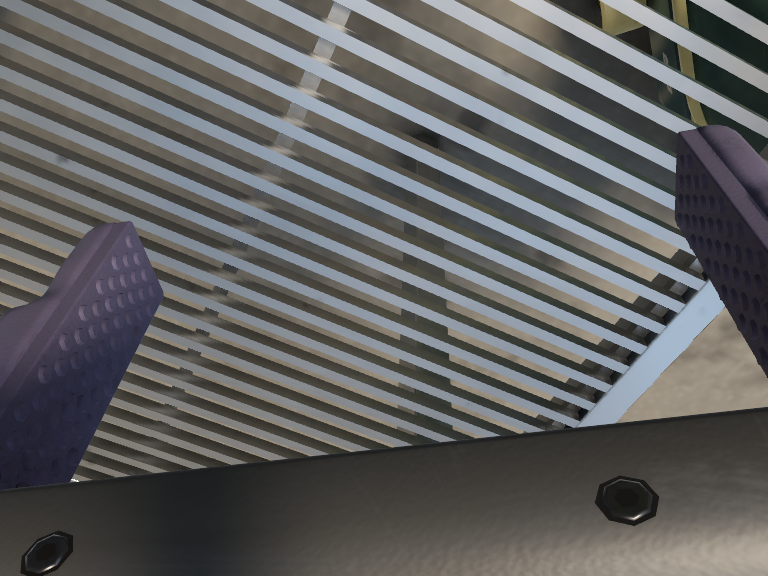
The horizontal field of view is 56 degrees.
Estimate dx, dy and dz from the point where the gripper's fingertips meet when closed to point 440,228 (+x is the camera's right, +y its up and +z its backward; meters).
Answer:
(0.025, 0.015, -0.208)

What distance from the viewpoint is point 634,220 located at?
0.353m

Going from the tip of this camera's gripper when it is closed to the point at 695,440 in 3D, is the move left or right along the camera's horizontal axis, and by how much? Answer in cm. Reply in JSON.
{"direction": "right", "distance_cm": 2.3}

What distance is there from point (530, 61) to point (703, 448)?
1.122 metres

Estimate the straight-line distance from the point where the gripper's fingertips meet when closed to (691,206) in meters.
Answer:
0.057

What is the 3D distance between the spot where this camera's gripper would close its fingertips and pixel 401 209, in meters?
0.204

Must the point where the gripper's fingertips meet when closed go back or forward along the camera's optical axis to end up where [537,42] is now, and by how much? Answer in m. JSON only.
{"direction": "forward", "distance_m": 0.158}

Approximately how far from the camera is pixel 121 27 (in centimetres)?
110.2

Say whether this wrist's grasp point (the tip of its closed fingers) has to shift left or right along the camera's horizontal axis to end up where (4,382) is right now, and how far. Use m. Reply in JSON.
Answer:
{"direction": "left", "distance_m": 0.062}

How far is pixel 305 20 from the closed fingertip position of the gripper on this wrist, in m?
0.186

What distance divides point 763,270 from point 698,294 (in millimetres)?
293

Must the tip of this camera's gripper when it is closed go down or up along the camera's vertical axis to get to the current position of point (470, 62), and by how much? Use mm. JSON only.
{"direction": "up", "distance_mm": 83}

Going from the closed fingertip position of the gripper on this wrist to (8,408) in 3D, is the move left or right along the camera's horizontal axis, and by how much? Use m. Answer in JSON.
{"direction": "left", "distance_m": 0.059}

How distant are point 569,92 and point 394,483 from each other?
3.774 ft

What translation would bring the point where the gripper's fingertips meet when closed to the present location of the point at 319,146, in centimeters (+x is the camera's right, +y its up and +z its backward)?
(-3.3, 5.1, -18.6)

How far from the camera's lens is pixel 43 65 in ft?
3.740

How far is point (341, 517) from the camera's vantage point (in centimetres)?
6.2

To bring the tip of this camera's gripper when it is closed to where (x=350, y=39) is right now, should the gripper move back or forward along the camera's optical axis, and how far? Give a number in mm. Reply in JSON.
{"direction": "forward", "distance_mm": 157}

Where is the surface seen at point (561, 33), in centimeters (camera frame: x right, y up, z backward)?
(26.4, 37.8, -108.1)

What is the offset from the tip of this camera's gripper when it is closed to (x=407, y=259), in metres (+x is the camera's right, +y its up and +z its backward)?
(0.026, 0.021, -0.749)
